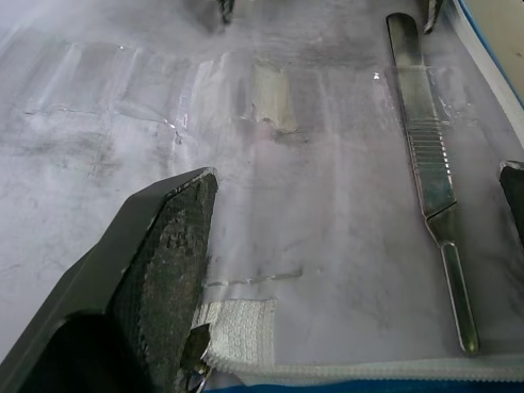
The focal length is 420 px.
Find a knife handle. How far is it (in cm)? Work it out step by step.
Pixel: (464, 323)
Endpoints: (446, 241), (472, 355)
Size in pixels = √((472 - 446)² + (355 - 241)²) = 117 px
Physical size ≈ 2.3 cm
Depth = focal length × physical size / size in pixels = 420 × 2.3 / 117 = 8.3 cm
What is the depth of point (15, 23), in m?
0.135
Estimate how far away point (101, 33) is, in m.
0.144
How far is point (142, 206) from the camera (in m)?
0.074
